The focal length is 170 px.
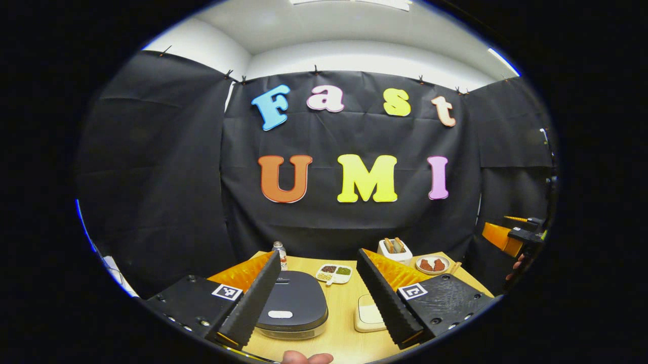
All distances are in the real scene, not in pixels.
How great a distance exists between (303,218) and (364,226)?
0.336 m

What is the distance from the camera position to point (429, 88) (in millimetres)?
743

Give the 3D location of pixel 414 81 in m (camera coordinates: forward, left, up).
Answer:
(0.754, -0.637, 0.801)

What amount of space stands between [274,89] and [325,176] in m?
0.728

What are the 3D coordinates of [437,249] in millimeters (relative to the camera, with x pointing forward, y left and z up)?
(736, -714, -466)

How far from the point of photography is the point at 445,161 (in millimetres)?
750

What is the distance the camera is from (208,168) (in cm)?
76.5

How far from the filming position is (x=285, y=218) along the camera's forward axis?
2.824 feet

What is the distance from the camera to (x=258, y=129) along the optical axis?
2.926 ft

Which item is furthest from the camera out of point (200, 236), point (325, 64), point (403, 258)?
point (325, 64)

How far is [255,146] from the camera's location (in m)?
0.890

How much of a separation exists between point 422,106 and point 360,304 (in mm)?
1198

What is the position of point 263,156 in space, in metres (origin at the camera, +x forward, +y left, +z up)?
(0.882, 0.341, 0.179)

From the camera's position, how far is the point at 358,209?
2.743 ft

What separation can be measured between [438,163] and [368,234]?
24.68 inches

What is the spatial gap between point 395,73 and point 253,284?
1360 millimetres

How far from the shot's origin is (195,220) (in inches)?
26.40

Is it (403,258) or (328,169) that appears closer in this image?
(403,258)

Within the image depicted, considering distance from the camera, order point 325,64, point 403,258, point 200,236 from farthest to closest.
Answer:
point 325,64, point 200,236, point 403,258

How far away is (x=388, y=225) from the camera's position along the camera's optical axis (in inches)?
32.18

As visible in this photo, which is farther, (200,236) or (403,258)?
(200,236)

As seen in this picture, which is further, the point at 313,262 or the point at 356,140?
the point at 356,140

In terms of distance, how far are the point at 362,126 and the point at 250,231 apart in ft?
3.191
